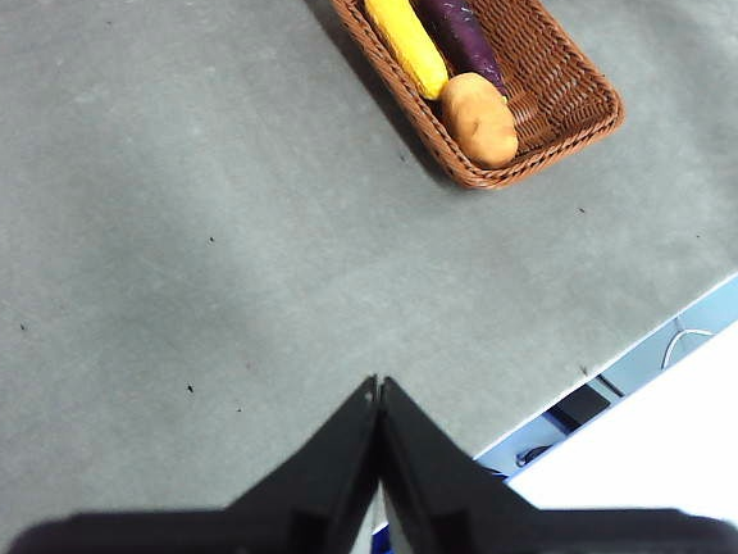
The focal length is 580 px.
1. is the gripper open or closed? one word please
closed
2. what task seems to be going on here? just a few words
sorting vegetables into a basket
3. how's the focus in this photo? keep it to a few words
table fairly sharp, gripper blurry
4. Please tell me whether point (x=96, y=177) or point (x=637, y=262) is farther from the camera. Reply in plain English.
Point (x=637, y=262) lies farther out.
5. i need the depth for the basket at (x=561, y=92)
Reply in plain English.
Around 57.4 cm.
